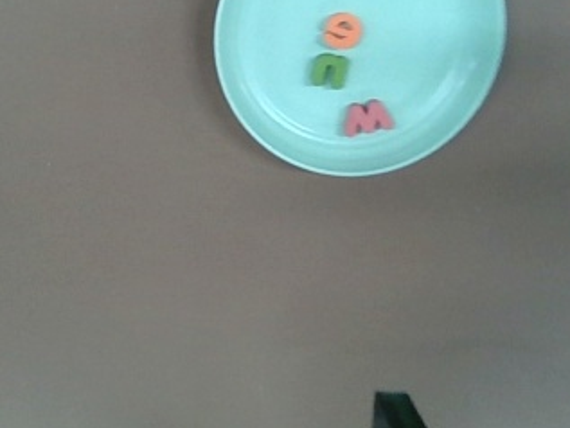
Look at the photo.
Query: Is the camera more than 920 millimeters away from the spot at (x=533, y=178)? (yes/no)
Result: no
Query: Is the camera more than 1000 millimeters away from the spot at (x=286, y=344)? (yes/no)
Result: no
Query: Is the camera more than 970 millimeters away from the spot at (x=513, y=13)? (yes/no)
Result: no
